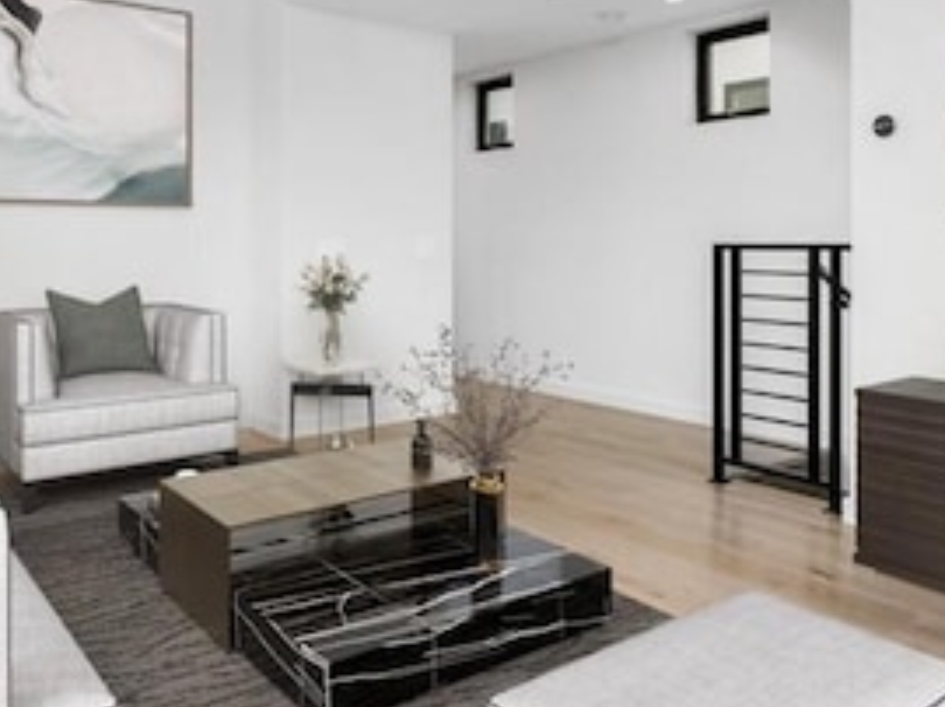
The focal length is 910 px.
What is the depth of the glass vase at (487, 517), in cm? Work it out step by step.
Edge pixels: (489, 472), (489, 563)
Physical size ≈ 28.5 cm
Apparent size = 563 − 472 = 91 px
Depth = focal length × physical size / apparent size = 910 × 28.5 / 91 = 285.0 cm
